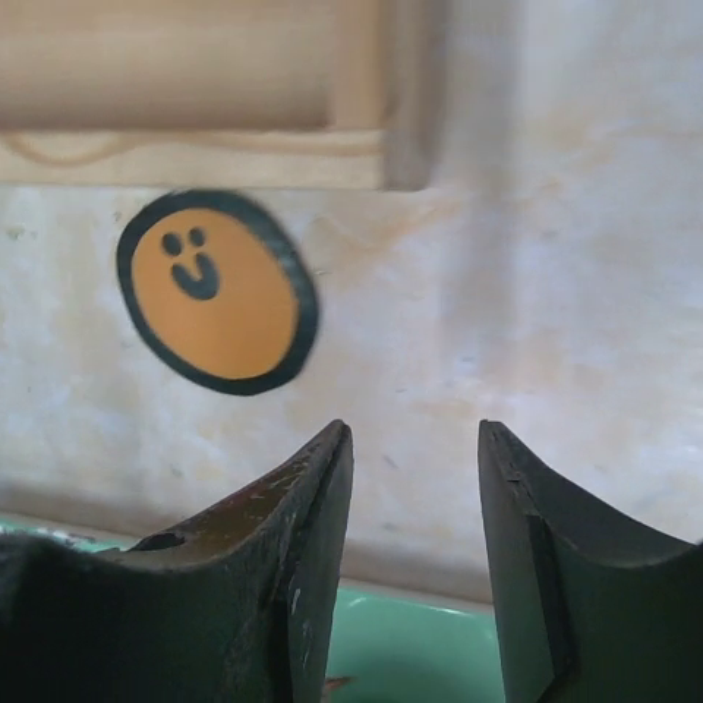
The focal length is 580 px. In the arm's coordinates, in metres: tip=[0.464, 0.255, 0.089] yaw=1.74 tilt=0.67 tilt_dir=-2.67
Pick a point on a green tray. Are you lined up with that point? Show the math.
Green tray: pixel (409, 651)
Going straight down, the gripper lands at: (463, 365)
Offset right in the picture ≈ -0.022 m
Offset up in the picture ≈ -0.136 m
Picture right, in the arm's axes = (cos(yaw), sin(yaw)) = (cos(1.74), sin(1.74)) = (-0.168, 0.986)
Picture up, in the arm's axes = (-sin(yaw), cos(yaw)) = (-0.986, -0.168)
Move = offset right × picture right + offset up × picture up = -0.022 × (-0.168, 0.986) + (-0.136) × (-0.986, -0.168) = (0.138, 0.001) m
Goal = tip + move = (0.464, 0.255) + (0.138, 0.001) = (0.602, 0.256) m
Distance to move = √(0.138² + 0.001²) = 0.138 m
Lined up (within 0.02 m)? 0.138 ≥ 0.02, so no
